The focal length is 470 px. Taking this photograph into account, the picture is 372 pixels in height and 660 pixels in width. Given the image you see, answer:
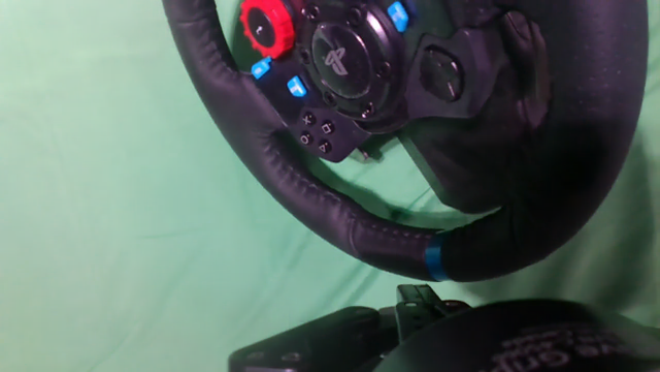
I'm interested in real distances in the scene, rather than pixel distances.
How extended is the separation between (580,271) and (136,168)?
0.418 m

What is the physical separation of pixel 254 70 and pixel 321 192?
9.6 cm

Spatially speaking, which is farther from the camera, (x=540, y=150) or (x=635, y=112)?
(x=540, y=150)

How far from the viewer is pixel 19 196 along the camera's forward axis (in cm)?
44.3

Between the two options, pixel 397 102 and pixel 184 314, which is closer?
pixel 397 102

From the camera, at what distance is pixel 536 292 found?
1.436 ft

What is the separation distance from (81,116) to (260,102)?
0.207 meters

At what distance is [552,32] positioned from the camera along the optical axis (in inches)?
6.12

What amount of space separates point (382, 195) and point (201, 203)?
6.57 inches

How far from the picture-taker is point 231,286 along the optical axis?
1.458 ft

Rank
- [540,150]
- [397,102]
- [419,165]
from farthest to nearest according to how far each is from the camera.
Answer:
[419,165]
[397,102]
[540,150]

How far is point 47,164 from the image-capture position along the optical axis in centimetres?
43.5

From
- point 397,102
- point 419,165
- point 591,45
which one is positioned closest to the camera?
point 591,45

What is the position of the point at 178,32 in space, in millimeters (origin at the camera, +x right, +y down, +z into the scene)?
(-106, -104, 315)

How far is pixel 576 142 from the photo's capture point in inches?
6.66

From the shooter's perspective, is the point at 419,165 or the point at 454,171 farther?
the point at 419,165

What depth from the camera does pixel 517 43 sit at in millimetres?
231

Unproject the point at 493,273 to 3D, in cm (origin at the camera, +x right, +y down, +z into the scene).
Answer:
(8.1, 4.4, 24.1)

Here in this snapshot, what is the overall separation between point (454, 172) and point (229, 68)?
0.176m

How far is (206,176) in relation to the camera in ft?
1.398

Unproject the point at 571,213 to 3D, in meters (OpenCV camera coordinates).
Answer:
(0.096, 0.010, 0.190)

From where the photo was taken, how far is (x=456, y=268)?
0.258 meters

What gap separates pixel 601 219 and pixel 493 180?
0.169 m
